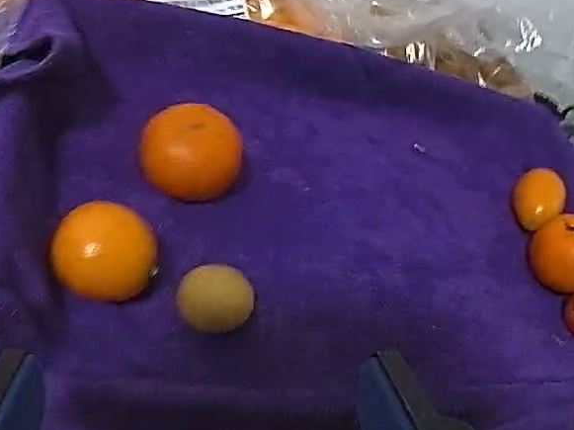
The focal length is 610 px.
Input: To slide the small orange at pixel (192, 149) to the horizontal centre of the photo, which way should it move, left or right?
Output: Right
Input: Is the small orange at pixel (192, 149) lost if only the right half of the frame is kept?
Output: Yes
